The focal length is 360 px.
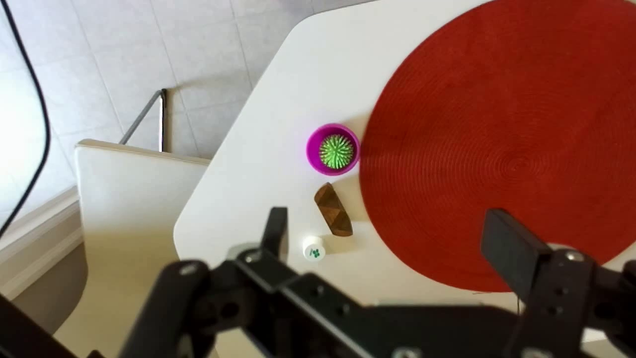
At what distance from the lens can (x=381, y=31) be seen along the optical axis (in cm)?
37.6

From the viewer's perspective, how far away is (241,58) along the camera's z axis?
1.13 m

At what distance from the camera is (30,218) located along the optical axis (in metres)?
0.85

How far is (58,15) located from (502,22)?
1264mm

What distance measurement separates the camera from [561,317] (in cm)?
8.2

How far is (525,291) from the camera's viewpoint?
0.13 m

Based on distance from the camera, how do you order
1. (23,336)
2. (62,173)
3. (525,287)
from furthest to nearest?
(62,173) → (23,336) → (525,287)

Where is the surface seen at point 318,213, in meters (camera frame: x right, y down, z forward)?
(0.001, 0.043, 0.463)

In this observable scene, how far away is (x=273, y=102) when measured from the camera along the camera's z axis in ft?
1.35

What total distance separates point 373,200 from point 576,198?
242 mm

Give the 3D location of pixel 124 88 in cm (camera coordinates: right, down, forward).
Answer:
(-62.8, -29.7, 118.2)

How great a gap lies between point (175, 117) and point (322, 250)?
3.072 feet

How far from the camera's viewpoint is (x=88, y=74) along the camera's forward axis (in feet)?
3.84

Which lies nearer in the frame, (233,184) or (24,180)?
(233,184)

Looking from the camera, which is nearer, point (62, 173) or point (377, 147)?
point (377, 147)

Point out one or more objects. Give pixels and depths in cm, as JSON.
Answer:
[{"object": "green spiky ball", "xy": [337, 151], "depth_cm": 39.7}, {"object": "faceted wooden block", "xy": [334, 211], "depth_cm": 43.6}, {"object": "red round placemat", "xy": [502, 149], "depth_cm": 42.0}, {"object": "white tabletop", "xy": [258, 164], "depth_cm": 44.2}, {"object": "magenta cup", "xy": [313, 149], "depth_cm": 40.1}]

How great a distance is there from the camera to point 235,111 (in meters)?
1.20

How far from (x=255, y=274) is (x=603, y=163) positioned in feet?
1.55
